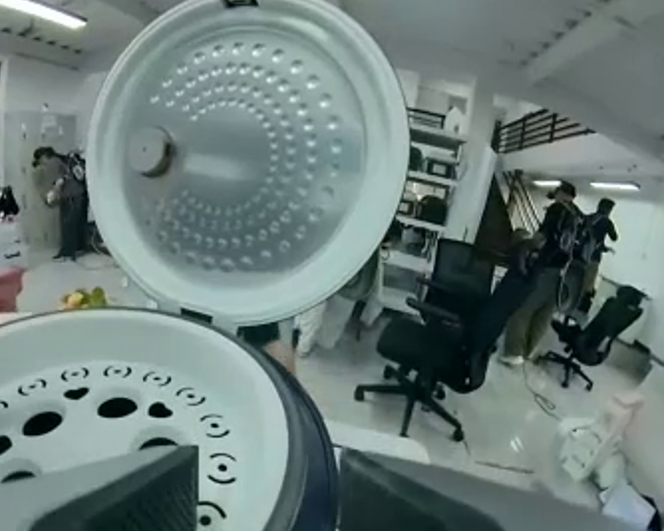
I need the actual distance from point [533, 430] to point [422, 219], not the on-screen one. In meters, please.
2.036

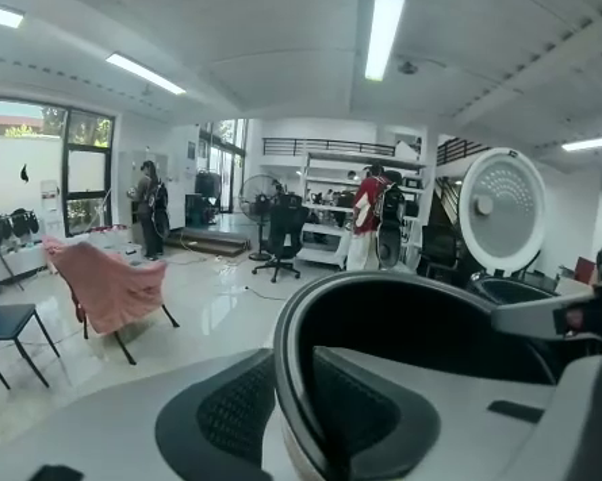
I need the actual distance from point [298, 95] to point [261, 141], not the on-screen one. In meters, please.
2.131

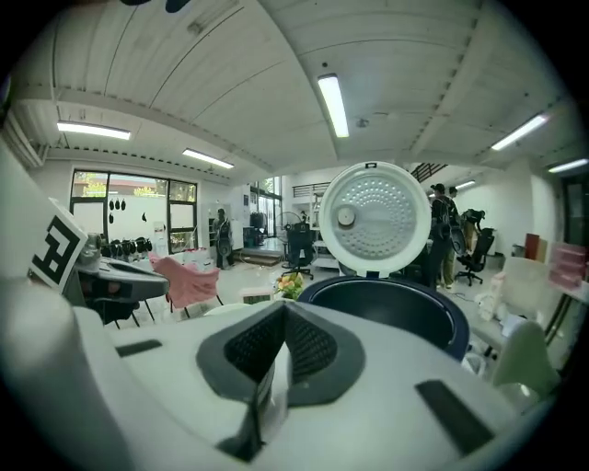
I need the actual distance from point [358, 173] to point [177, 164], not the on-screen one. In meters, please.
4.441

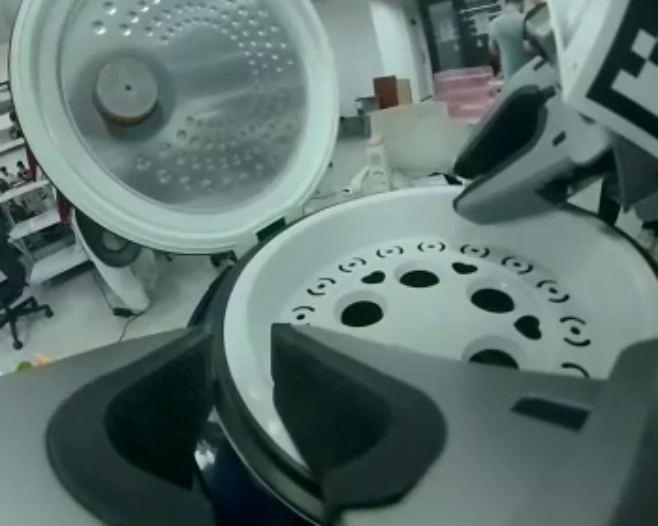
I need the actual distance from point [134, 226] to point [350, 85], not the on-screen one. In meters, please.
5.288

